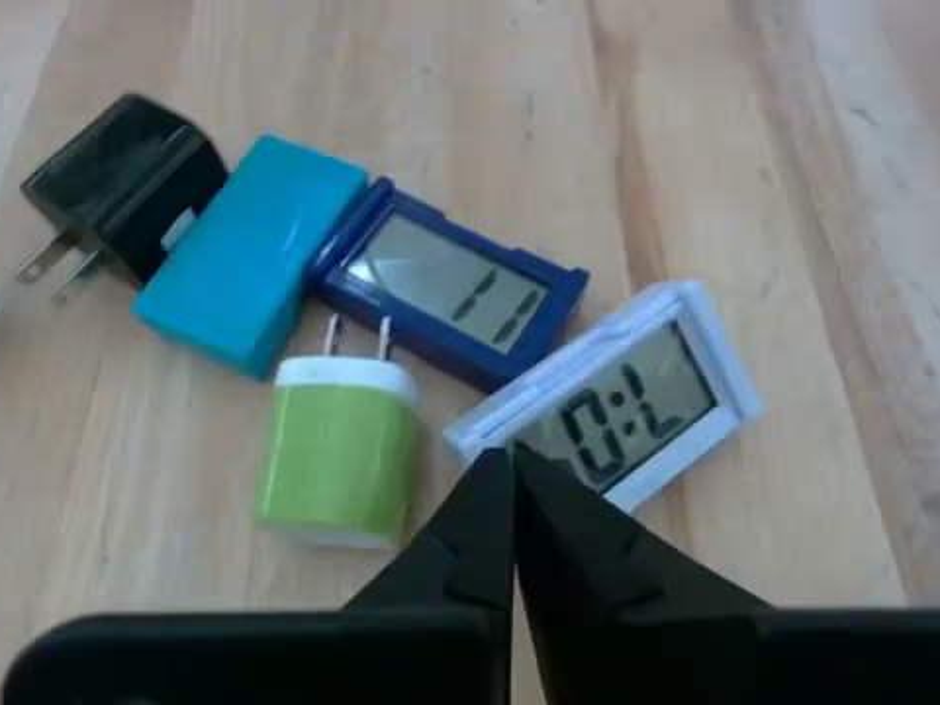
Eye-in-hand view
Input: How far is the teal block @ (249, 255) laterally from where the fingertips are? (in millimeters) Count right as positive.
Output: -61
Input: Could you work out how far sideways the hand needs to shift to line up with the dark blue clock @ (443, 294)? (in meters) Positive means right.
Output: -0.011
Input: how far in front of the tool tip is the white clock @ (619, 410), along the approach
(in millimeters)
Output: 28
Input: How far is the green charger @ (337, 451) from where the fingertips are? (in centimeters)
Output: 3.6
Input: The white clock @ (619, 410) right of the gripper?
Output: Yes
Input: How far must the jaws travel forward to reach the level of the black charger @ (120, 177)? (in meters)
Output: 0.066
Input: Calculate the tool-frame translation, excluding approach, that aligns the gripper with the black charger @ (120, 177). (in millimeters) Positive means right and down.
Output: (-92, -44)
